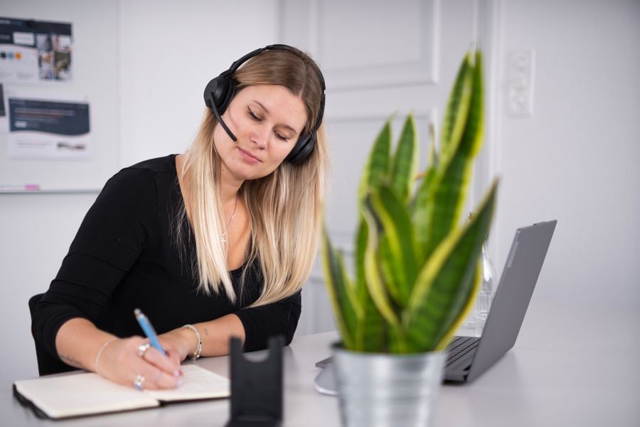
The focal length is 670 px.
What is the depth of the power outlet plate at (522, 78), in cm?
239.3
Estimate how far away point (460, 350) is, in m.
1.087
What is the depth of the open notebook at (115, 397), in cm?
91.9
